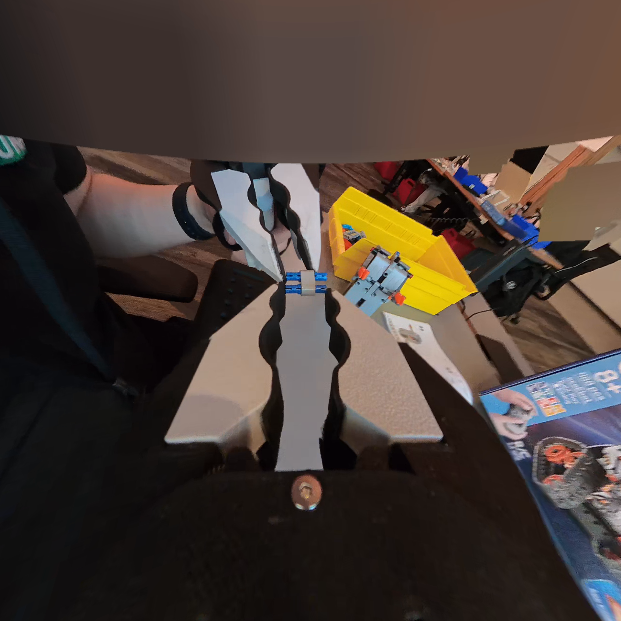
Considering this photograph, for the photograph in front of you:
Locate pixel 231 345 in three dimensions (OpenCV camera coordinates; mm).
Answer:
(-28, 12, 92)

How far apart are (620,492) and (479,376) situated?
0.23 m

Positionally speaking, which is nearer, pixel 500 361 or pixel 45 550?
pixel 45 550

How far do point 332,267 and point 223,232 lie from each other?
13.11 inches

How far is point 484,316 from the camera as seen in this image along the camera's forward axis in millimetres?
738

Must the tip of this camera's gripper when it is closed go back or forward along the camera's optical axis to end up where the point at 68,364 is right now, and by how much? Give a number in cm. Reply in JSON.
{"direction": "forward", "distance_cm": 2.9}

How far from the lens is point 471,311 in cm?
71.6

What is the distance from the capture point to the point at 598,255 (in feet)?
7.81

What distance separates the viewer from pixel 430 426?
66mm

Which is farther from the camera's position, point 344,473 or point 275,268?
point 275,268

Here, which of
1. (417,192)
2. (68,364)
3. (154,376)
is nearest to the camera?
(68,364)

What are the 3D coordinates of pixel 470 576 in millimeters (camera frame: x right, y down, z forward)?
(25, 41, 40)

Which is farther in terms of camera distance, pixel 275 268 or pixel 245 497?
pixel 275 268

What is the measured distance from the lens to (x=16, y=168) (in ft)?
0.54

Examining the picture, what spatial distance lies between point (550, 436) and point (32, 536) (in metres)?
0.55

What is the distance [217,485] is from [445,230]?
362.2cm

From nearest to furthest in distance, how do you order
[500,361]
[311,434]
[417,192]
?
[311,434] < [500,361] < [417,192]

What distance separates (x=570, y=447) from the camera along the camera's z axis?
1.145ft

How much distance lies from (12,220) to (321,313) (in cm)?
34.3

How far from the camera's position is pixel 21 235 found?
5.66 inches

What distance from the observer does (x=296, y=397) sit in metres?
0.31

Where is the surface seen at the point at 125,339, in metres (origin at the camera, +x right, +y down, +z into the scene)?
(-0.175, 0.027, 0.246)

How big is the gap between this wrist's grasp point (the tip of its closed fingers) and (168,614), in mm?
130

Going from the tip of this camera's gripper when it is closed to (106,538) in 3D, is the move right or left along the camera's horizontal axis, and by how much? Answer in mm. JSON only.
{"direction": "left", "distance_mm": 36}

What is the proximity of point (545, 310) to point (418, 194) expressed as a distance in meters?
2.53

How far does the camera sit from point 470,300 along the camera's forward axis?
76.3 centimetres

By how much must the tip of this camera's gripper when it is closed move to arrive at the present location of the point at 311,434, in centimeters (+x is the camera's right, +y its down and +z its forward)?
(0.3, 15.2, 13.9)
